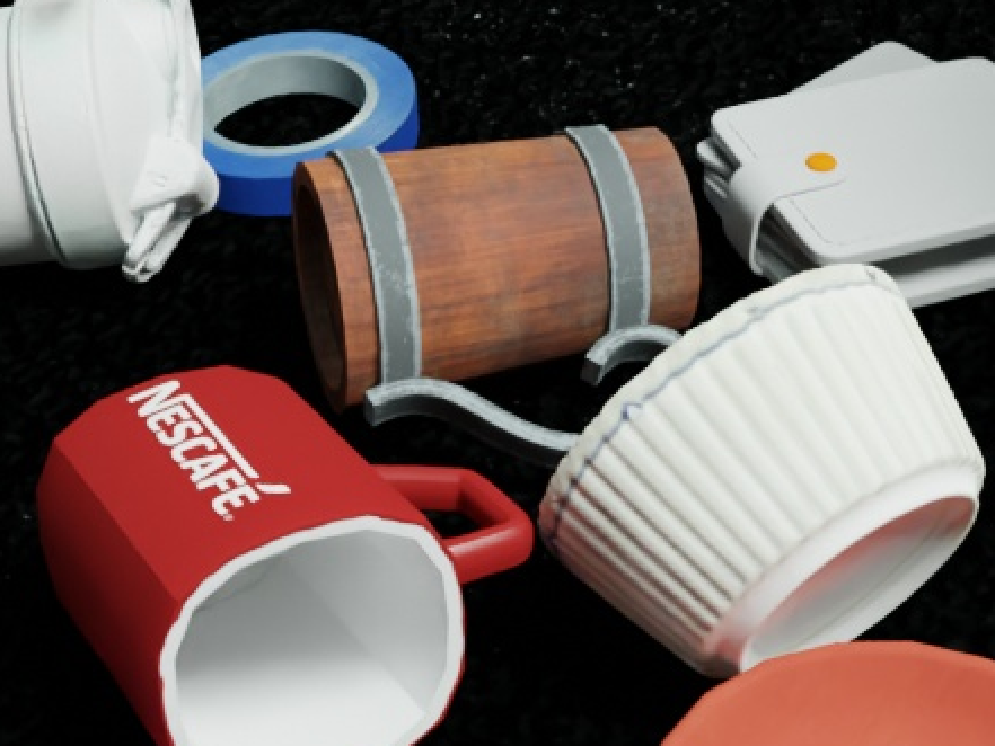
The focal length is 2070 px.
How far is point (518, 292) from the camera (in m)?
0.595
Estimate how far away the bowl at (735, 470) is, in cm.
54.5
